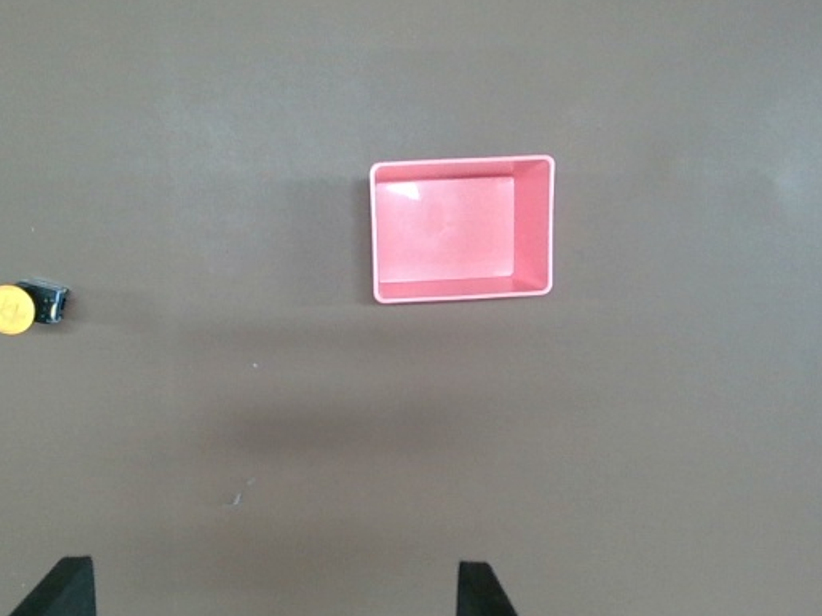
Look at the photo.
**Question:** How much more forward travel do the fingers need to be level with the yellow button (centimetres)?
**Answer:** About 33 cm

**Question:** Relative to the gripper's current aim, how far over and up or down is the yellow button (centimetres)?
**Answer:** Left 23 cm, up 6 cm

